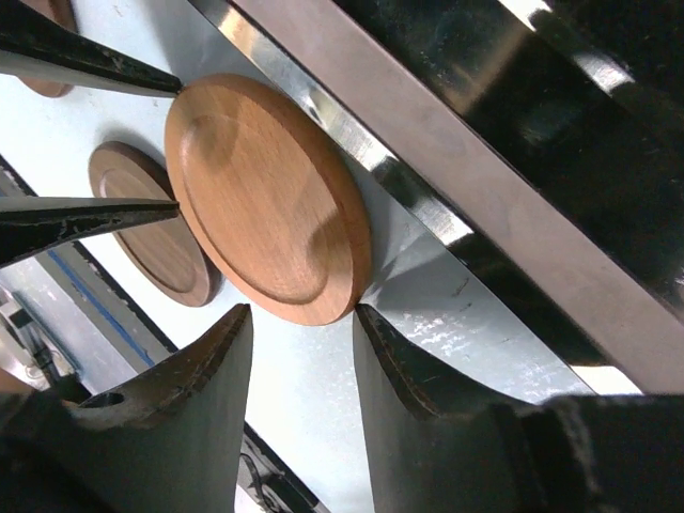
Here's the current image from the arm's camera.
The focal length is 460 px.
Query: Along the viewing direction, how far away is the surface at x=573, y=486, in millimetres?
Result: Around 36 mm
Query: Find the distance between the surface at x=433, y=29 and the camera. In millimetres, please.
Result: Around 91 mm
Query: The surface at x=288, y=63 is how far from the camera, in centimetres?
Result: Around 10.3 cm
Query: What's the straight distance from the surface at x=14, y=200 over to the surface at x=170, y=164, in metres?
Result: Around 0.054 m
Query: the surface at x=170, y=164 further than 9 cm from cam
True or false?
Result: True
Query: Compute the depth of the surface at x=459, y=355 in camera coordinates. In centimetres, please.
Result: Around 14.1 cm
